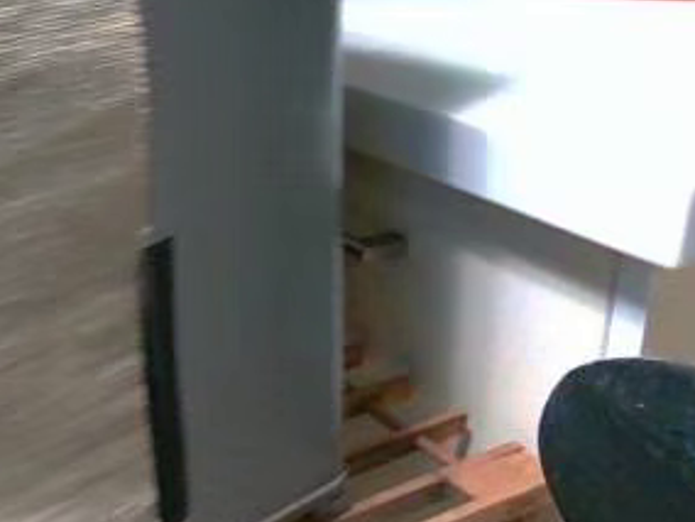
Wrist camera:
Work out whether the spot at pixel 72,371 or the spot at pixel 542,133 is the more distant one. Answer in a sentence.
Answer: Of the spot at pixel 72,371 and the spot at pixel 542,133, the one with the larger depth is the spot at pixel 542,133.
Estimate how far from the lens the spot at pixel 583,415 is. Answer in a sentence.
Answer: In camera coordinates, the spot at pixel 583,415 has a depth of 0.100 m.
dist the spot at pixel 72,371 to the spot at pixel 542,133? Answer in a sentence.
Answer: The vector from the spot at pixel 72,371 to the spot at pixel 542,133 has a length of 0.240 m.
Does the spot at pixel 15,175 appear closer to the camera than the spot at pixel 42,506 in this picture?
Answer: Yes.
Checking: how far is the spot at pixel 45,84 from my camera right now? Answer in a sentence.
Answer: The spot at pixel 45,84 is at a depth of 0.269 m.
